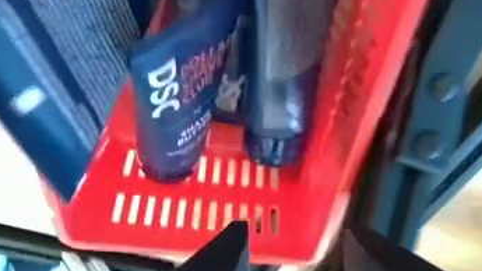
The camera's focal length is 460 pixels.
Say whether the red tray @ (373, 44) is left of the gripper.
no

Say whether the dark flat pack @ (39, 56) is left of the gripper.
yes

Teleop check — nudging the hand 8 cm forward, would it still be short of the red tray @ (373, 44)?
no

wrist camera: gripper needs up or down to point at the dark flat pack @ (39, 56)?
up

